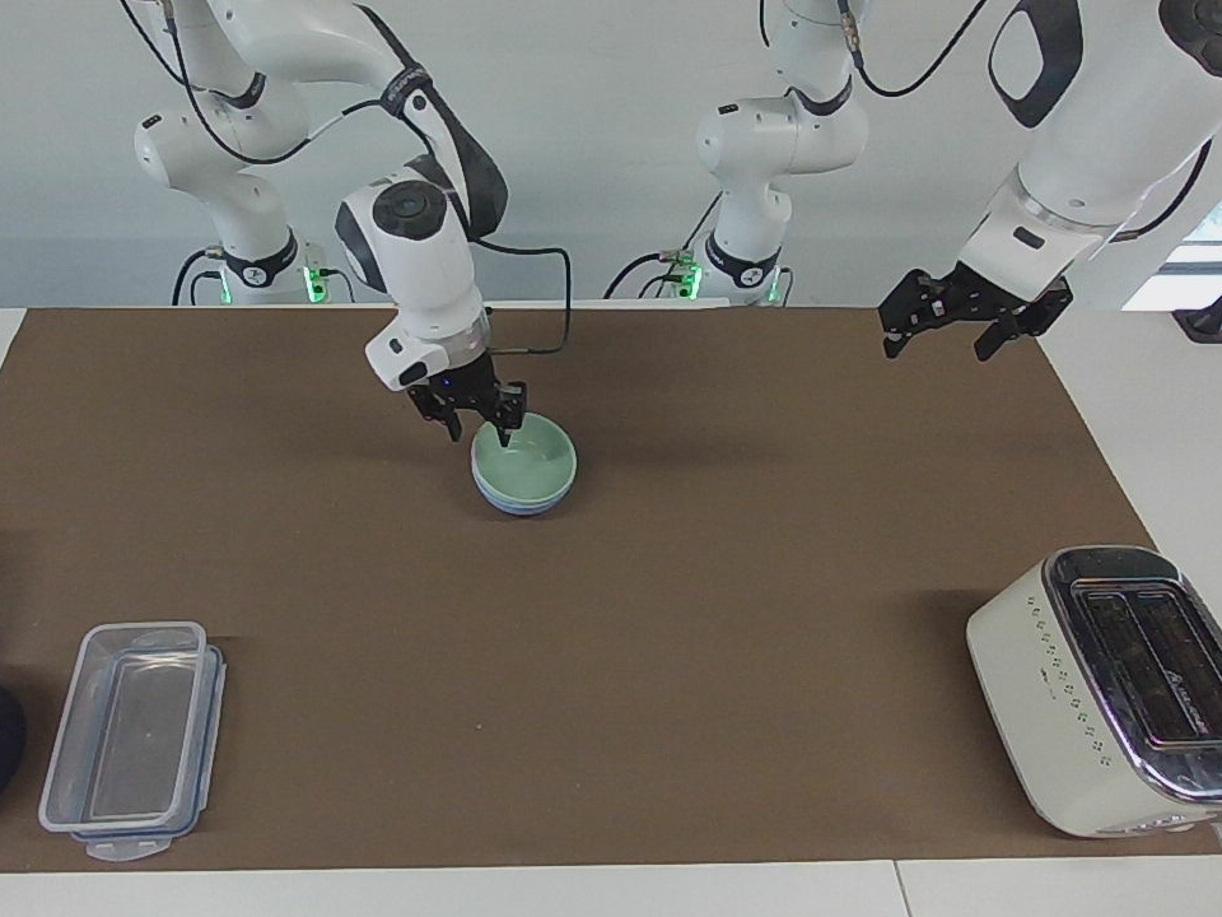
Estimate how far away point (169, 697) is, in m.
0.874
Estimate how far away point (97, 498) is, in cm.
102.7
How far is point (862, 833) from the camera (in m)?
0.805
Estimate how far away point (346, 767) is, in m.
0.839
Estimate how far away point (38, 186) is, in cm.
173.8
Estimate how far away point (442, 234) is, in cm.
69.8
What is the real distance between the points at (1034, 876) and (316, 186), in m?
1.718
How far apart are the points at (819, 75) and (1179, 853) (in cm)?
98.0
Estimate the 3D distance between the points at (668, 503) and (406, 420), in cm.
38.2
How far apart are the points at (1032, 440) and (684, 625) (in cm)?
61.0
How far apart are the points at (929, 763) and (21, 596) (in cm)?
106.5
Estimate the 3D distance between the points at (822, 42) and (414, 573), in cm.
84.9
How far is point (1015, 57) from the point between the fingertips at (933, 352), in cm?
27.8
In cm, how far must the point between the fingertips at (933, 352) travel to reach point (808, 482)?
32.1
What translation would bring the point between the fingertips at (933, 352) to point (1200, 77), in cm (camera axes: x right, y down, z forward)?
-0.5, -12.4, -30.2
